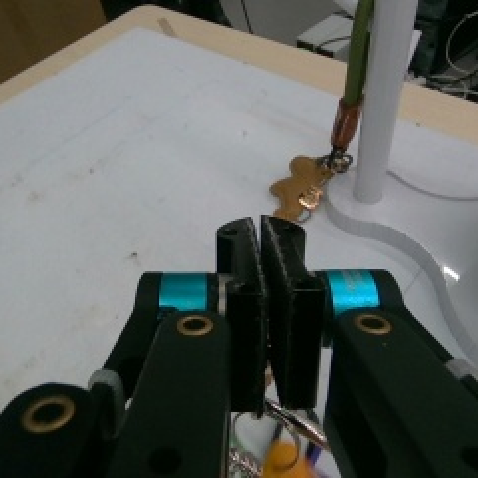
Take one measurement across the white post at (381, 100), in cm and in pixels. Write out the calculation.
Physical span: about 1.8 cm
Opposite edges: (365, 98), (397, 102)
Span in pixels = sqrt((397 - 365)^2 + (102 - 98)^2) = 32 px
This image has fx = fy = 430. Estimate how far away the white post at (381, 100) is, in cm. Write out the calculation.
Distance = focal length * physical span / span in pixels = 430 * 1.8 / 32 = 24.2 cm
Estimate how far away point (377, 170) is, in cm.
28.4
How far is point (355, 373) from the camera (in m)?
0.064
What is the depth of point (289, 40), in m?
1.738
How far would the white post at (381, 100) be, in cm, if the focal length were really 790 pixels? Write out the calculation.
Distance = focal length * physical span / span in pixels = 790 * 1.8 / 32 = 44.4 cm
